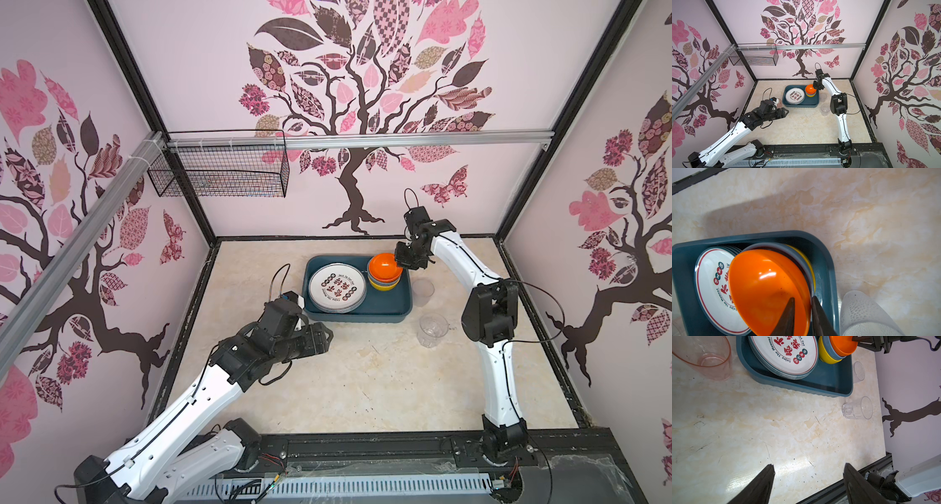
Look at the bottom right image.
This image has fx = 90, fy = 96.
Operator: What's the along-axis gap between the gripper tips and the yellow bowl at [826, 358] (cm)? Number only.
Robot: 31.5
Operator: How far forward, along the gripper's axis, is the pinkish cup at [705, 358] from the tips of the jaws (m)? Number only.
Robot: 0.176
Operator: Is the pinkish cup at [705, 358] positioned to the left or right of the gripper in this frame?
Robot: left
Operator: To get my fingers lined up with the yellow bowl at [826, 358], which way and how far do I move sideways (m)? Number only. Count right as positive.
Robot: +0.069
